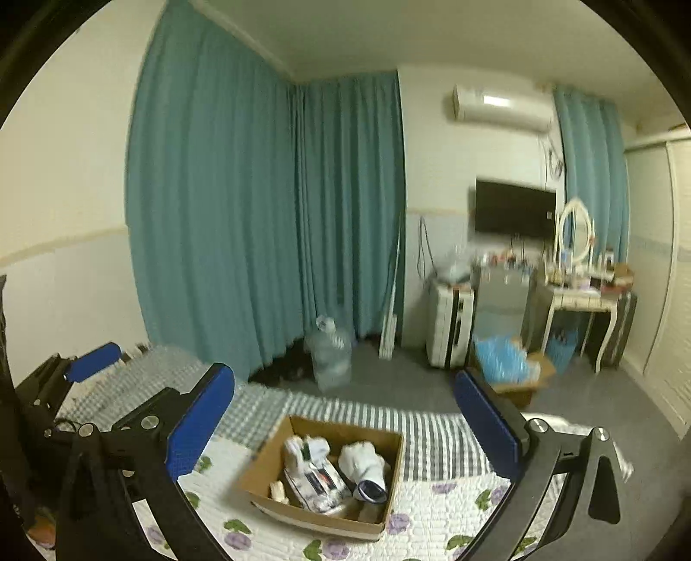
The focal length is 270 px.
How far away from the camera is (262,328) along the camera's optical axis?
1.780 m

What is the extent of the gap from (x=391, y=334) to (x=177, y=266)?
1650mm

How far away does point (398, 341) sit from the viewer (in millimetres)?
2264

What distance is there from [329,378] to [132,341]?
125.9cm

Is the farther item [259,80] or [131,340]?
[259,80]

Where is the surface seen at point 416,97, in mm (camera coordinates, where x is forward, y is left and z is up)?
(1717, -596, 1582)

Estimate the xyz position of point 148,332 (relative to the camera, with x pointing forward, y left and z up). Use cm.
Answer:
(84.4, 78.2, -17.2)

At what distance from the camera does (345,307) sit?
2355mm

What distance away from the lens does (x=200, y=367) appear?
0.759m

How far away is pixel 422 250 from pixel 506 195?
0.828m

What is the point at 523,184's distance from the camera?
163.6cm

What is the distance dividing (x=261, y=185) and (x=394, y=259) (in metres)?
1.184

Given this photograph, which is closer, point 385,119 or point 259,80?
point 259,80

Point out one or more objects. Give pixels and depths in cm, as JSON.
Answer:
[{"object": "soft toys", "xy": [361, 462], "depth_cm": 36.9}]

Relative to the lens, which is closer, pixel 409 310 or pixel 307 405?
pixel 307 405

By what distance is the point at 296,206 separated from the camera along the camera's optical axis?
2149mm

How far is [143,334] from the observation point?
0.810m

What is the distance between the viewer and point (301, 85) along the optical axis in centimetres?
186.8
